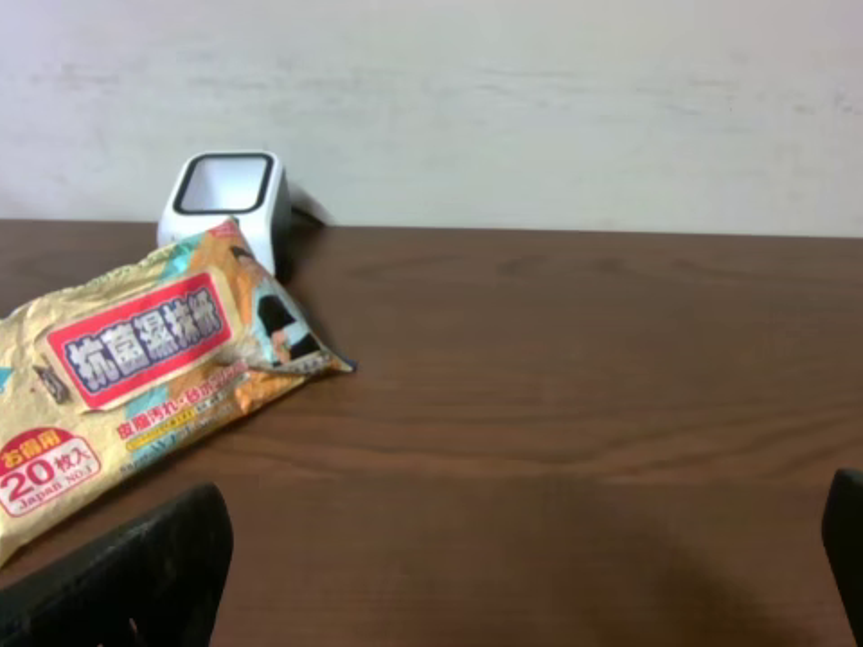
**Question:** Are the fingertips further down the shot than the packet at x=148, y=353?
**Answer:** Yes.

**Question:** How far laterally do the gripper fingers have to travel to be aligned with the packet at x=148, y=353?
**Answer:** 0.201 m to the left, more or less.

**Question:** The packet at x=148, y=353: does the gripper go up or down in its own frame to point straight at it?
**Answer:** In the tool frame, the vertical direction toward the packet at x=148, y=353 is down.

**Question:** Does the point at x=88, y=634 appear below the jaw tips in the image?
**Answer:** Yes.

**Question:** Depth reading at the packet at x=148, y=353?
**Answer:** The camera is 0.314 m from the packet at x=148, y=353.

